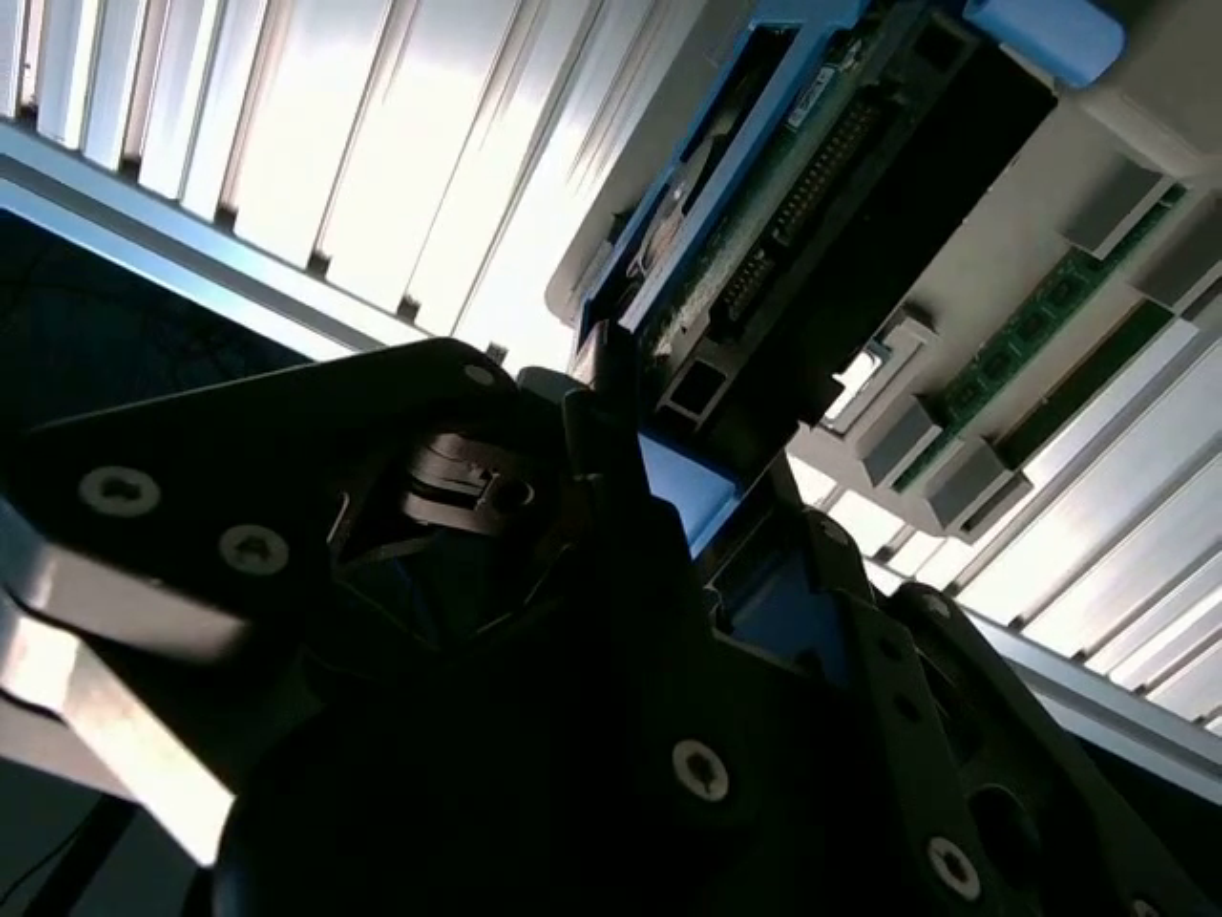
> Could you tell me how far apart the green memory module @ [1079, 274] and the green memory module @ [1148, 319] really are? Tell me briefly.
Roughly 3.9 cm in a straight line.
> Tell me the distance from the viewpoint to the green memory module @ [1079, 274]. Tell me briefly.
26.1 cm, roughly.
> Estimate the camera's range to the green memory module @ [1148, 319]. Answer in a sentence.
It's about 27.4 cm away.
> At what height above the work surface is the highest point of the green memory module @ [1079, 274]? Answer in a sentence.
It reaches 2.8 cm.
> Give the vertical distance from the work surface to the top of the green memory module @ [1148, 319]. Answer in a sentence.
Its top is 1.6 cm up.
